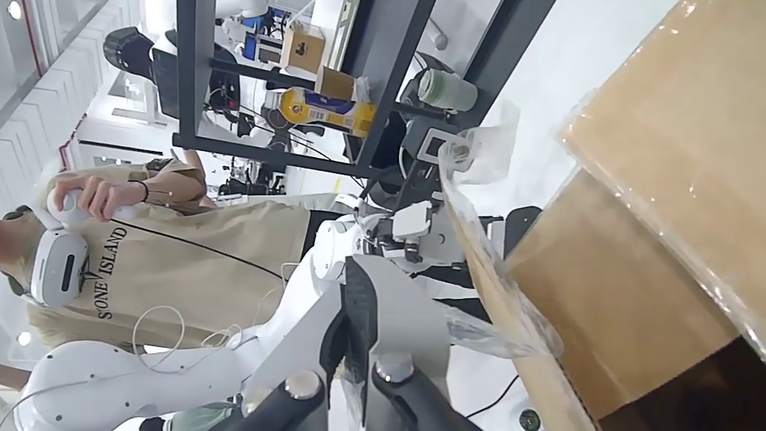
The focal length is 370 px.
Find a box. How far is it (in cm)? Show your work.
Position in the image: (301, 50)
Opposite edges: (283, 43), (323, 51)
Span in the image = sqrt((323 - 283)^2 + (51 - 43)^2) = 41 px
Physical span ≈ 18.8 cm
Depth = focal length * physical span / span in the image = 370 * 18.8 / 41 = 169.7 cm
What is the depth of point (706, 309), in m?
0.159
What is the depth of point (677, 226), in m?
0.162
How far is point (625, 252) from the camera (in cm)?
18.9
